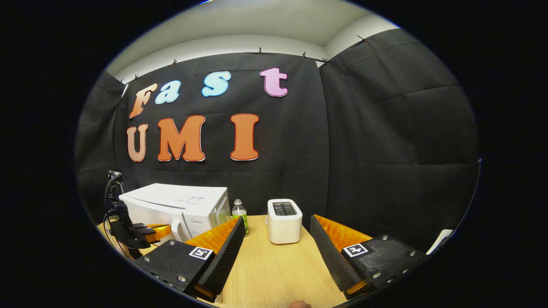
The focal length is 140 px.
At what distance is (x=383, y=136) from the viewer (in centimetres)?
54.7

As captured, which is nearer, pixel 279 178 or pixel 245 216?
pixel 245 216

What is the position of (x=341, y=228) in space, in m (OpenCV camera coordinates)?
(0.064, 0.079, 0.107)

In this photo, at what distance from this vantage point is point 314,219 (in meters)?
0.139

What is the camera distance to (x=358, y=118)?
2.279 feet

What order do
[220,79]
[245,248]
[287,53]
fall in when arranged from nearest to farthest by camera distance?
[245,248] → [220,79] → [287,53]

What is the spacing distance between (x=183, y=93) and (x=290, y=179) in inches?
38.27

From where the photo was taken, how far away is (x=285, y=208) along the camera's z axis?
510 mm

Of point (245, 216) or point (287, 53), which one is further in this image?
point (287, 53)

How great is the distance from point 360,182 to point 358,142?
26.5cm

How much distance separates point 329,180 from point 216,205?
0.762 m

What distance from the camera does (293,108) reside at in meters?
0.855

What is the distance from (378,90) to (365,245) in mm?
861

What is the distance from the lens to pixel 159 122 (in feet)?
2.184

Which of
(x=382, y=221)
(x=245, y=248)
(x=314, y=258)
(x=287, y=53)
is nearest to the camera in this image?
(x=314, y=258)

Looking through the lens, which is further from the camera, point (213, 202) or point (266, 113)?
point (266, 113)

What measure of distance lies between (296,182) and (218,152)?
516 mm

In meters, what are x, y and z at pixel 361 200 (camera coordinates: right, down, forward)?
(0.494, 0.281, 0.639)

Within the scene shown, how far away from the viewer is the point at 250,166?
801 millimetres

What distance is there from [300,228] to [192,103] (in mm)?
976

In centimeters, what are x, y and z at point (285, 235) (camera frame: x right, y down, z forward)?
(3.7, 32.9, 43.1)

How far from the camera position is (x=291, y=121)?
0.850 meters

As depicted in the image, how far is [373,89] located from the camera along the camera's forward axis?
0.555m
